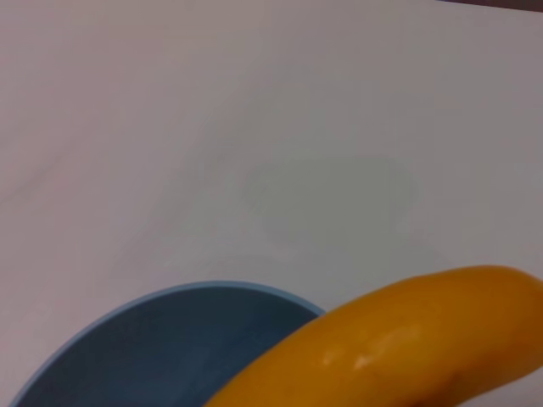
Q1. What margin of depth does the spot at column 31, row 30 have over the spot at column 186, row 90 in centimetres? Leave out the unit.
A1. 10.5

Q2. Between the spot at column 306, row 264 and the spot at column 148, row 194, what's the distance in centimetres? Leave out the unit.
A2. 12.5

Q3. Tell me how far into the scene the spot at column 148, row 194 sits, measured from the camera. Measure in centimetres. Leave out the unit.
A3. 34.7

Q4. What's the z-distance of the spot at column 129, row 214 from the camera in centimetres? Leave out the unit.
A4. 33.8

